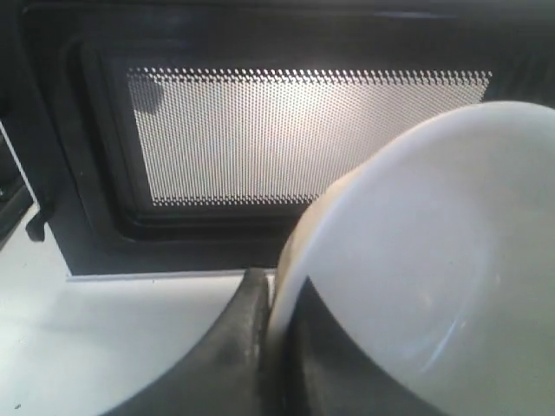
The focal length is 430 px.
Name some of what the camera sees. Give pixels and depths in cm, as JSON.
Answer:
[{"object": "bowl", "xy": [434, 259], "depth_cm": 16.0}]

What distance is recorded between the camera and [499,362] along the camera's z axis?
160 mm

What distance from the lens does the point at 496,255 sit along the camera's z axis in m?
0.161

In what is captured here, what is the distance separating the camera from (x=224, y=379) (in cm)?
6.8

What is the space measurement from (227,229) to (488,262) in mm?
241

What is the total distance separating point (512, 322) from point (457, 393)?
0.034 metres

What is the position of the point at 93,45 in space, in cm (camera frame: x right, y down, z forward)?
(-10.8, -8.6, 25.5)

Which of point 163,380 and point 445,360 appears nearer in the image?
point 163,380

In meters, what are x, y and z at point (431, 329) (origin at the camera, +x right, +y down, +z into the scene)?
(0.060, 0.054, 0.168)

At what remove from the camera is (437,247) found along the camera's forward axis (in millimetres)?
158

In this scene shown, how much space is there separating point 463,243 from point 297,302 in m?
0.090

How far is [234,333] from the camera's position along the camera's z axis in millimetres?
83

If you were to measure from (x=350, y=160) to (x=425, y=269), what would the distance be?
0.181 metres

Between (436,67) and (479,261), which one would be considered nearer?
(479,261)

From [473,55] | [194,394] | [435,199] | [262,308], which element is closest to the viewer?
[194,394]

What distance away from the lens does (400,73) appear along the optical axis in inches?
11.21

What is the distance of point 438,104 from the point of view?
11.94 inches

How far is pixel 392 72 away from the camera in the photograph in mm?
284
